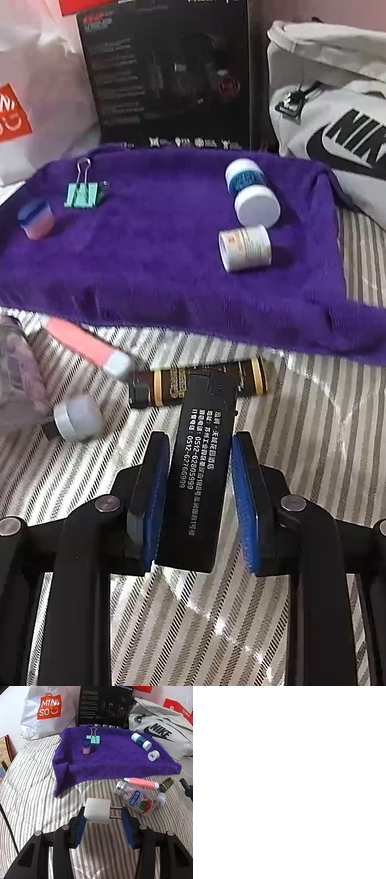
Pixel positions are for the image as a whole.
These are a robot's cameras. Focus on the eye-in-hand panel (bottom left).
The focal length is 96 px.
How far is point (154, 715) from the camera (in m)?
0.298
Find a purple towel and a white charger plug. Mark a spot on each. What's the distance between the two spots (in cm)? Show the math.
Purple towel: at (113, 759), depth ≈ 23.9 cm
White charger plug: at (98, 813), depth ≈ 10.0 cm
Offset in the image plane ≈ 10.1 cm
Depth offset = 23.9 - 10.0 = 13.9 cm
Straight-line distance = √(offset in the image plane² + depth offset²) = √(10.1² + 13.9²) = 17.2 cm
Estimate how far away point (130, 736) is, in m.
0.327
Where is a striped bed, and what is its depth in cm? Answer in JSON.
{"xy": [32, 788], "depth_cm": 16.1}
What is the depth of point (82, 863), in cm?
10.1
